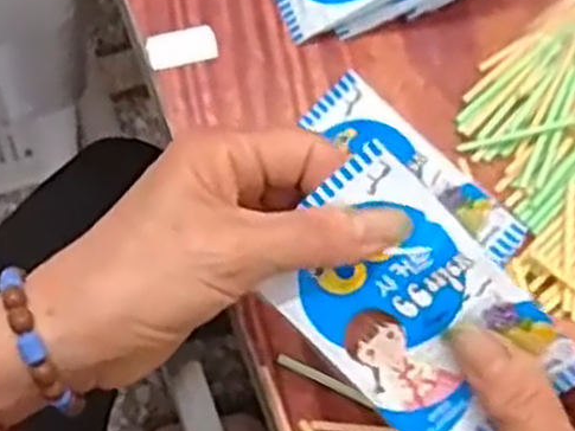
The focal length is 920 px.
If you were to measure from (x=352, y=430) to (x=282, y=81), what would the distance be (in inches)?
6.50

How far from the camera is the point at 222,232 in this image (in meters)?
0.296

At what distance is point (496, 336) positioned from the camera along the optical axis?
31.7 centimetres

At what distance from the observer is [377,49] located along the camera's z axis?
462 mm

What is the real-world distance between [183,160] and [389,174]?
6.9cm

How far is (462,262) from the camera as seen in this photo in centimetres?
31.7

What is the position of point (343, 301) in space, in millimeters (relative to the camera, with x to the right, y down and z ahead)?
(19, 30, 332)

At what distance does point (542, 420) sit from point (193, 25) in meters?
0.245

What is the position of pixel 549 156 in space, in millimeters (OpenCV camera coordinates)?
(118, -27, 453)

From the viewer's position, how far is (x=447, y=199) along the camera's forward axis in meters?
0.427

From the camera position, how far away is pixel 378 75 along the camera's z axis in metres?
0.457

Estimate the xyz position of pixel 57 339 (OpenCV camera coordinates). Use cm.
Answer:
(-7.2, 3.9, 28.3)

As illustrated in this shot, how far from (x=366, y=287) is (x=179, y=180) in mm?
76

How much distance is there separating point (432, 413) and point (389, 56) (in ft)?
0.634

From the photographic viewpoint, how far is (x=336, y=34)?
0.458 metres

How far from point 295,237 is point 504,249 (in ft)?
0.492

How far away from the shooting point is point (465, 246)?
315mm

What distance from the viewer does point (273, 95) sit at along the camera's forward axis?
0.446 meters
